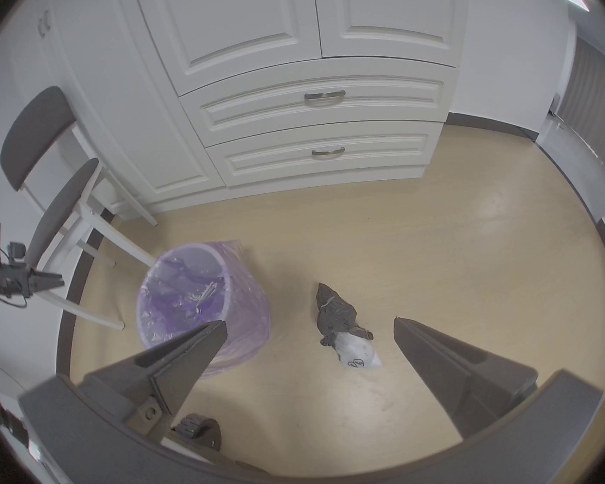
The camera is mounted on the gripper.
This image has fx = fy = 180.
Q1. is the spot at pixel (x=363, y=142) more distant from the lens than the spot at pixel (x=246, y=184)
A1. no

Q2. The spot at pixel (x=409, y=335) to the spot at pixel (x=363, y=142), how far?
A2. 59.5 centimeters

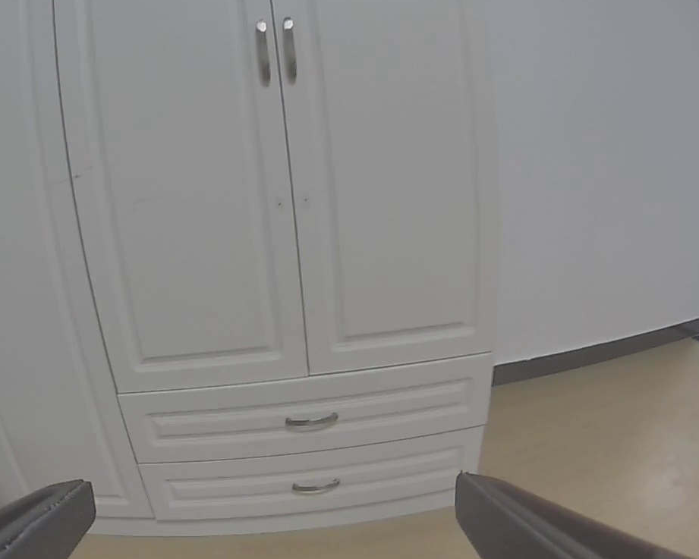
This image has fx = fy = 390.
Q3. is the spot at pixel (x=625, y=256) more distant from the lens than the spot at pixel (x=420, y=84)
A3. yes

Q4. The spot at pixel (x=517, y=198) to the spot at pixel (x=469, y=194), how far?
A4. 74.3 centimeters

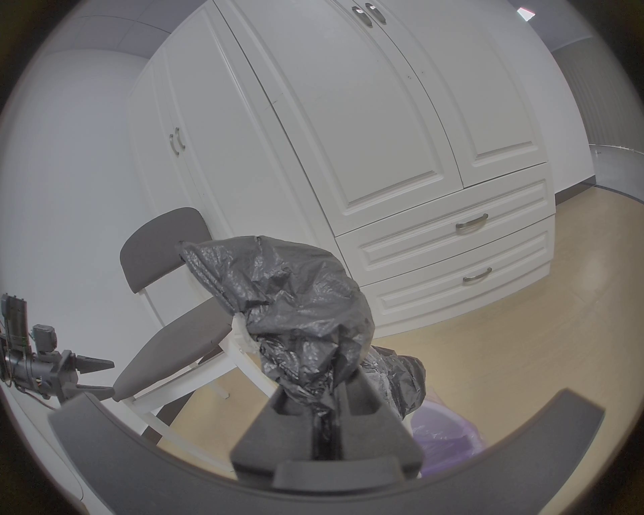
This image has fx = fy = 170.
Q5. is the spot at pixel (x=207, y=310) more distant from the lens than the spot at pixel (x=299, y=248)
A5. yes

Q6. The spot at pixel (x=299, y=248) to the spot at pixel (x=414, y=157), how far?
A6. 47.1 centimeters

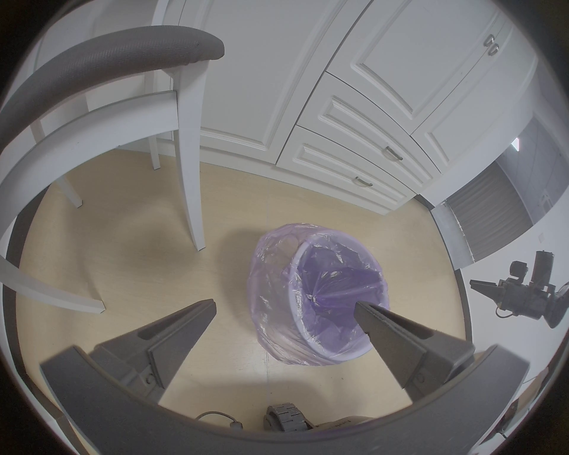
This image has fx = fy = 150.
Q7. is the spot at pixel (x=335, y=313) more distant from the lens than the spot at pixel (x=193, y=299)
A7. no

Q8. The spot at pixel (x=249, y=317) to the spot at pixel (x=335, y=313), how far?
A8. 22.2 centimeters

